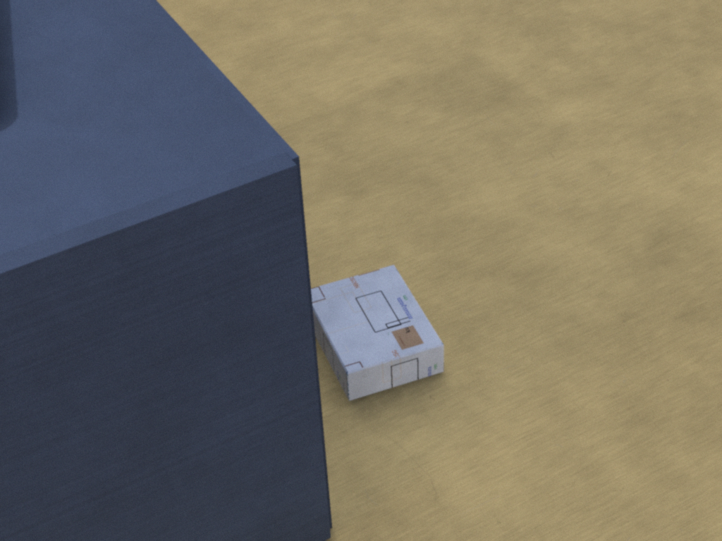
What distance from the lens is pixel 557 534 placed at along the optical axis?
659 mm

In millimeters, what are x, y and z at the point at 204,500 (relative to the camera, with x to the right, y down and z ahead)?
(-69, 101, 598)

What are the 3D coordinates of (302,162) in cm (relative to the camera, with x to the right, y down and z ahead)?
(-3.8, -7.1, 89.3)

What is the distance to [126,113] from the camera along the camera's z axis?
54.4 centimetres

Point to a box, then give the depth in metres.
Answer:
(374, 332), 0.738 metres

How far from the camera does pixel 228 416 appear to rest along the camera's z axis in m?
0.575

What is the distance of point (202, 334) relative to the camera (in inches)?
21.22

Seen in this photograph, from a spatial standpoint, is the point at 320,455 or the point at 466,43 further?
the point at 466,43

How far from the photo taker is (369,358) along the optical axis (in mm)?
723

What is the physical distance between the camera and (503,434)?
2.323ft

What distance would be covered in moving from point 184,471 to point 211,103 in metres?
0.158

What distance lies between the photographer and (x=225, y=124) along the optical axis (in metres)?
0.536

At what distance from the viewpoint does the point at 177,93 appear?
0.553 m

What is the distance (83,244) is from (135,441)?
10.7 centimetres

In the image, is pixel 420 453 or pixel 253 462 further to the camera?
pixel 420 453

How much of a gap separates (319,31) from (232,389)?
1.654 feet

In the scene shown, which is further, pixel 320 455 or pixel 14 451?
pixel 320 455

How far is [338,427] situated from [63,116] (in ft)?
0.818
